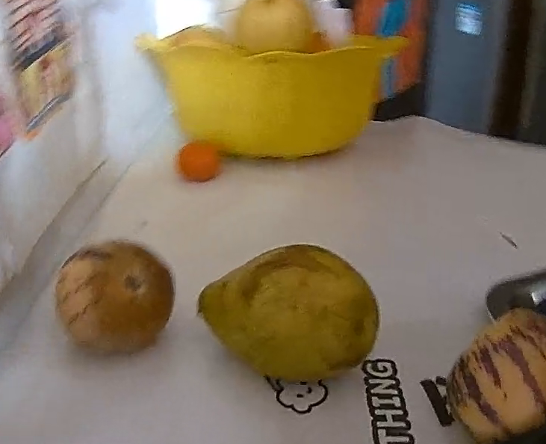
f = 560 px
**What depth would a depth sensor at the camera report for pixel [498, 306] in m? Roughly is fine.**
0.25

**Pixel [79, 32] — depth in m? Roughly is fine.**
0.32

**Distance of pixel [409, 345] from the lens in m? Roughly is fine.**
0.24

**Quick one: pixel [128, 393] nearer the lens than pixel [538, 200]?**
yep

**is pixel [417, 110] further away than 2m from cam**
nope

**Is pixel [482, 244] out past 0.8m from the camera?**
nope

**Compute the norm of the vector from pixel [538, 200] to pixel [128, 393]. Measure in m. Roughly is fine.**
0.36

